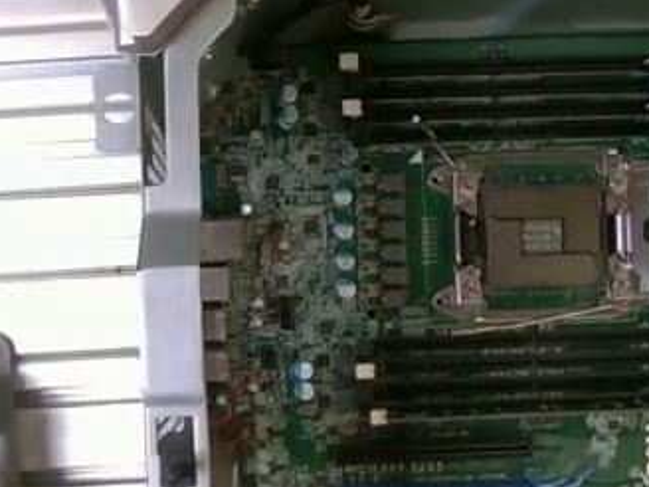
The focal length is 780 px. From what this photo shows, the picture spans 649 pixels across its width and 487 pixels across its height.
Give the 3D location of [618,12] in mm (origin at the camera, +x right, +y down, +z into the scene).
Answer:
(124, -97, 359)

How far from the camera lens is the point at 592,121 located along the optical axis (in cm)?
37.5

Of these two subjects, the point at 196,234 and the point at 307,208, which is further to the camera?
the point at 307,208

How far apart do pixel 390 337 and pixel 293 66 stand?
131 mm

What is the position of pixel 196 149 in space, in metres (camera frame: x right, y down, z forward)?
(-0.036, -0.026, 0.222)

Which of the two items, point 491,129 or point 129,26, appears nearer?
point 129,26

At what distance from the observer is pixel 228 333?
0.348 m

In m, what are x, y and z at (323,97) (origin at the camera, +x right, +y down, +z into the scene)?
(-0.001, -0.065, 0.366)

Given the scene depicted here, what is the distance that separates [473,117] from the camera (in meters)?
0.370

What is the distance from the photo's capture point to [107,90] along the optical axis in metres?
0.377

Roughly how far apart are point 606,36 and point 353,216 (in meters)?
0.141

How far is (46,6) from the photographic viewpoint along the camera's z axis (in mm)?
377

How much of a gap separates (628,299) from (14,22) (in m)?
0.315

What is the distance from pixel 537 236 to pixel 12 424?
26.2 centimetres

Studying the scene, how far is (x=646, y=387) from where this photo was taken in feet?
1.182

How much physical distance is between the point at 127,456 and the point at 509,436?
0.180m

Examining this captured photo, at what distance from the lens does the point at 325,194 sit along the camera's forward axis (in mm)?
362

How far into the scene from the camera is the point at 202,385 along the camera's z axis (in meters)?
0.201

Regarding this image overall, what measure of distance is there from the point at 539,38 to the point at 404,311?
13.9 centimetres

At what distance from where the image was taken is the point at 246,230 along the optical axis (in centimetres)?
35.6

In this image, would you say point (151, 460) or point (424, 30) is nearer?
point (151, 460)
